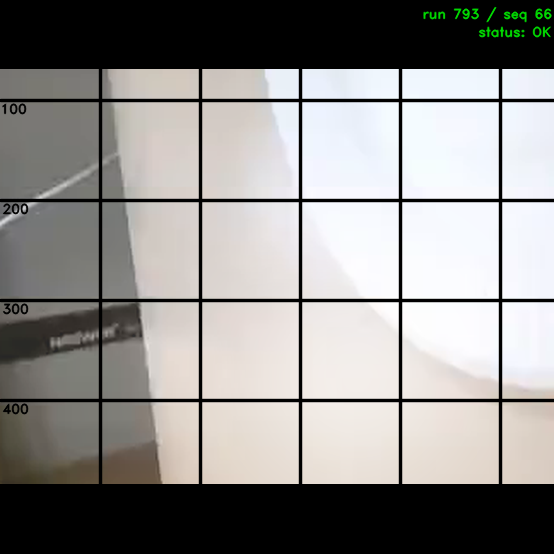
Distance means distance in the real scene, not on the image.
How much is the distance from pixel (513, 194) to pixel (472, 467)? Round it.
0.07 m

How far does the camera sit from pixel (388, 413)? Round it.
0.17 m

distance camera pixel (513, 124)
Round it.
0.13 m

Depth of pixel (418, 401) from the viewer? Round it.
0.16 m

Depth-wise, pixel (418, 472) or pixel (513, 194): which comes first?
Pixel (513, 194)

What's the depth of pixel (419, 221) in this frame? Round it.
0.15 m

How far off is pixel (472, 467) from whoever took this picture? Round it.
0.15 m

